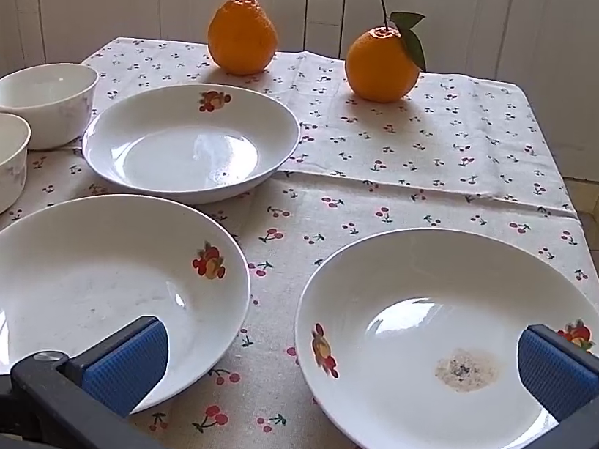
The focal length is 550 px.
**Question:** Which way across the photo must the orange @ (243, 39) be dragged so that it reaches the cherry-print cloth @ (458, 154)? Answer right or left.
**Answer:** right

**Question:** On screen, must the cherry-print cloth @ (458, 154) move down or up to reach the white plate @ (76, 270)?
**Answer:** down

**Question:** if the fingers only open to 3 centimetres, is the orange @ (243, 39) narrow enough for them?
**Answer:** no

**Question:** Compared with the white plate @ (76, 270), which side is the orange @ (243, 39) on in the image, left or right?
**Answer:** right

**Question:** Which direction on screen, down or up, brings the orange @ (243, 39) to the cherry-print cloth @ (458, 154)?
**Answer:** down

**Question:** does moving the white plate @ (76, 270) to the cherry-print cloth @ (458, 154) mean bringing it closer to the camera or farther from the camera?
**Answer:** farther

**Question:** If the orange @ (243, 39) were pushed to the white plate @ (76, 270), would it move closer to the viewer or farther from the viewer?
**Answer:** closer

